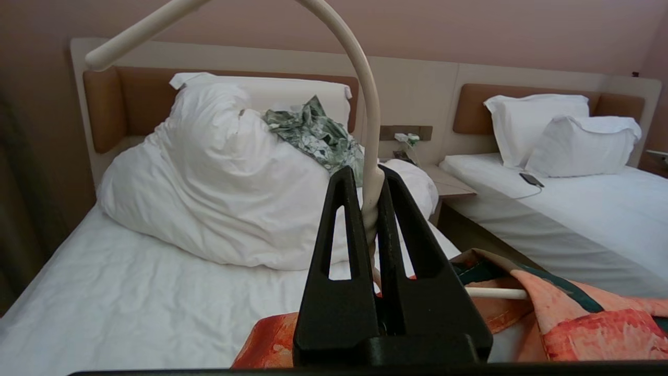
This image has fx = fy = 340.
**In three-dimensional space, how far apart are the point at (466, 73) and the point at (26, 43), in metres?**
Around 2.01 meters.

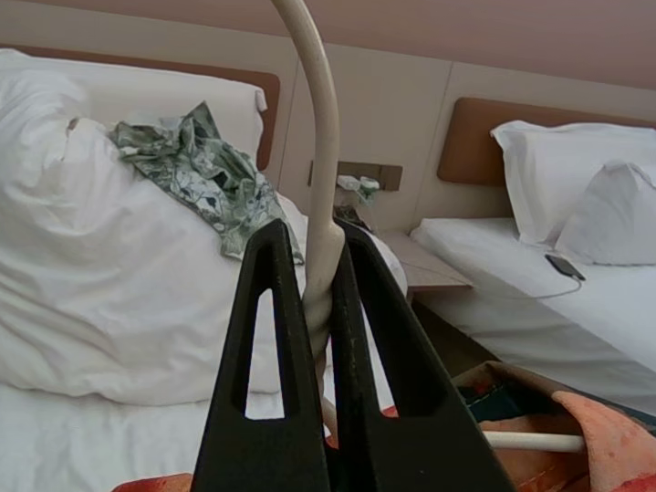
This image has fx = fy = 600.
**In three-dimensional space, how far apart are the green-and-white leaf-print garment located at (205, 172) and the bedside table located at (428, 268), in metres?**
Around 1.05 meters.

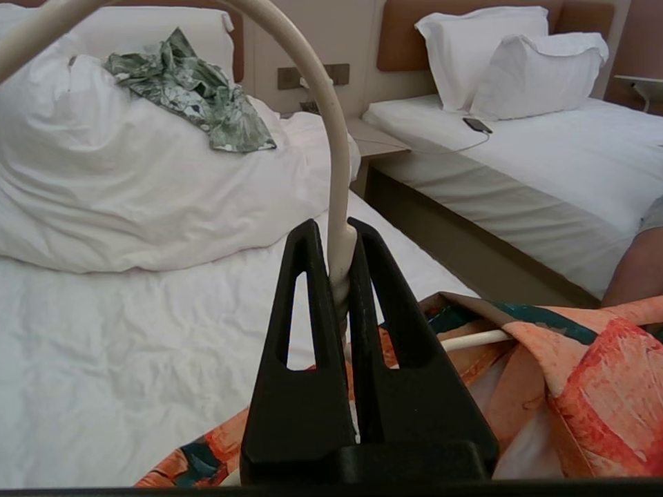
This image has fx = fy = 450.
**In three-dimensional space, how far apart are the green leaf-print garment located at (195, 90) and the point at (65, 420), in metres?**
Around 0.68 meters.

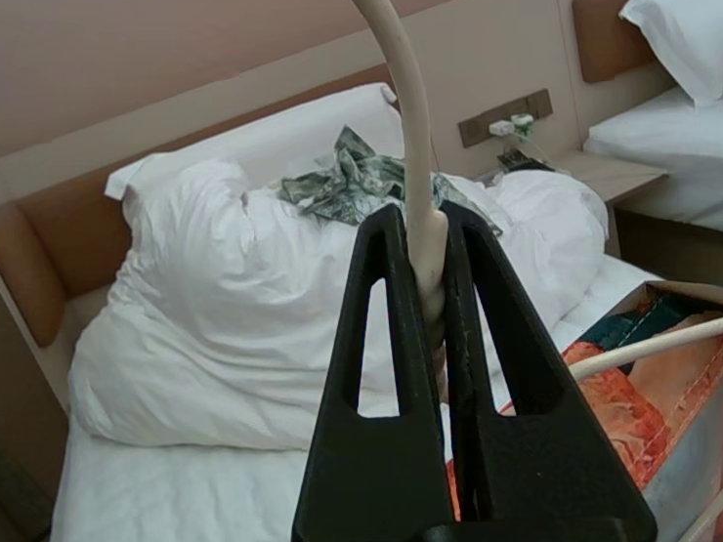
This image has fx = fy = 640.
**In three-dimensional space, how far apart are the green-and-white leaf-print garment located at (346, 181) and the bunched white duvet located at (228, 313), in metres?**
Around 0.31 meters.

